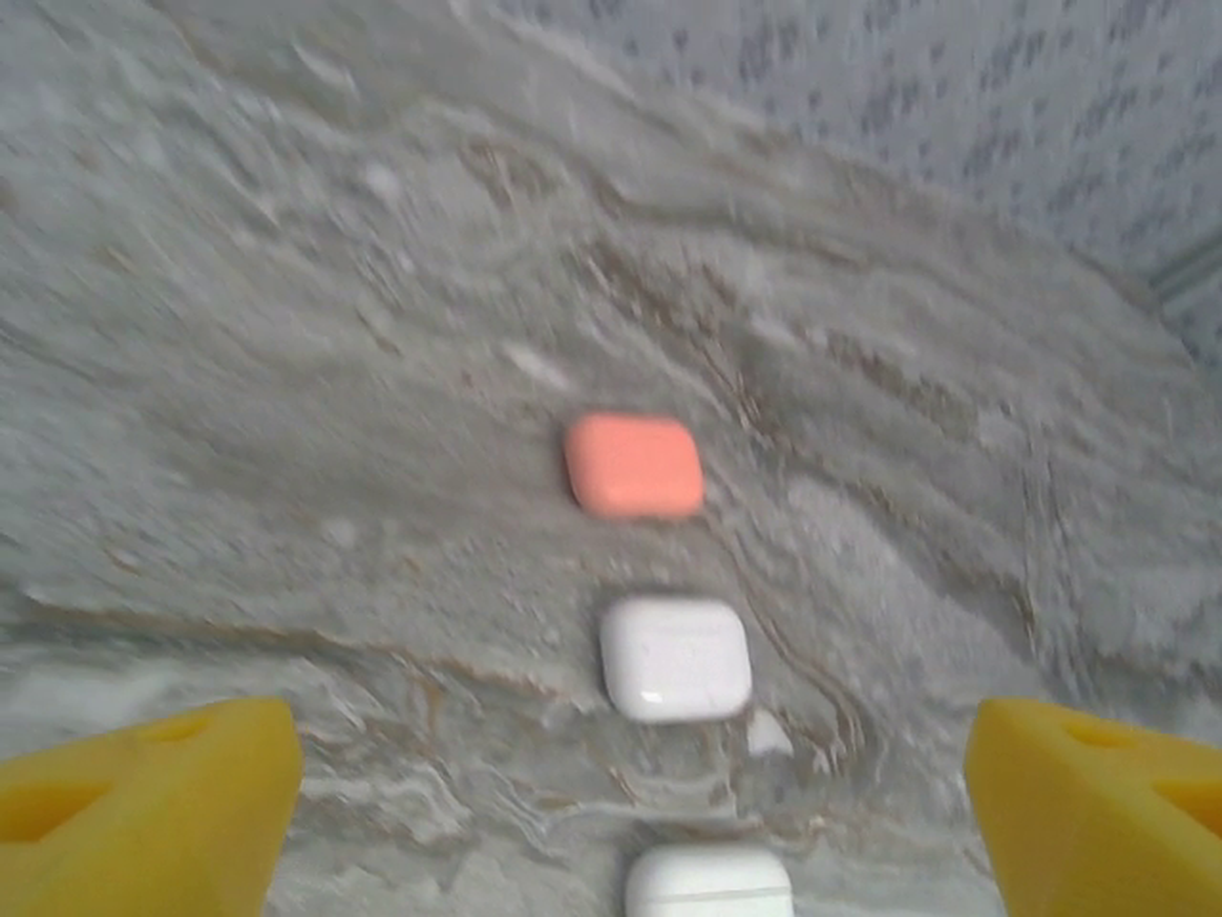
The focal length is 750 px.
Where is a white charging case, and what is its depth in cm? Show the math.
Pixel: (676, 663)
Edge pixels: (672, 597), (679, 721)
Size in the image = √((679 − 672)² + (721 − 597)²) = 124 px
Actual size ≈ 4.4 cm
Depth = focal length × actual size / size in the image = 750 × 4.4 / 124 = 26.6 cm
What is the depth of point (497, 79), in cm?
40.8
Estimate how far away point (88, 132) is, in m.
0.279
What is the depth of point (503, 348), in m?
0.323
